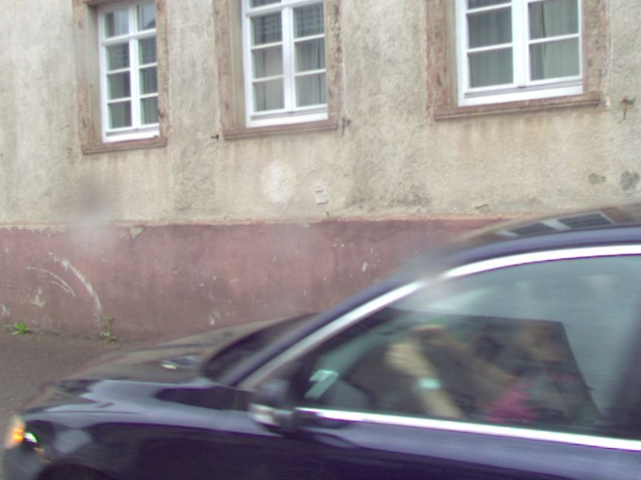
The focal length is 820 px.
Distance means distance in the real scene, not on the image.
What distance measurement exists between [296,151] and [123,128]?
2.60 meters

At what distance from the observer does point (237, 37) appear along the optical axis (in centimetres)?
749

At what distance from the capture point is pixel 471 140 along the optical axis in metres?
6.21

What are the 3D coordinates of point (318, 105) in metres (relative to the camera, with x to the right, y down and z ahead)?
(-0.03, -1.25, 7.75)

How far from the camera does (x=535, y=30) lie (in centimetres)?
622

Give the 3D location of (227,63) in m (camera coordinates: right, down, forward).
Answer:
(-0.85, -1.58, 7.46)

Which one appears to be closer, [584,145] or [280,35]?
[584,145]

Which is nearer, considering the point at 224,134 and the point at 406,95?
the point at 406,95

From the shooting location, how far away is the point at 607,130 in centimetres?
570

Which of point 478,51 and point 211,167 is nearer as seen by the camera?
point 478,51

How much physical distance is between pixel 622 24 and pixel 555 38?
0.56 meters

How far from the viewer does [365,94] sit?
6.68m

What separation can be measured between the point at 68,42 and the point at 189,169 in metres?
2.20

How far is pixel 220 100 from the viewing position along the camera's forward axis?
24.6 ft

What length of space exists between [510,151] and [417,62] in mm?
1039

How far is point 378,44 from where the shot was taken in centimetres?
657

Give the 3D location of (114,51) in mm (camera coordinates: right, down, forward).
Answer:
(-2274, -2022, 8879)

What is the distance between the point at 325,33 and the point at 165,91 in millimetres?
1763

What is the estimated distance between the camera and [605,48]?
5.67 metres

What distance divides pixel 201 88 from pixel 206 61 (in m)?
0.25

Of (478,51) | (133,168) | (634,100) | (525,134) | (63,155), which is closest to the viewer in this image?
(634,100)

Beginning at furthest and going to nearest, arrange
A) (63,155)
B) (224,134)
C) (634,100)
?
1. (63,155)
2. (224,134)
3. (634,100)

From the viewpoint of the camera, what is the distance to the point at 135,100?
8.35 m
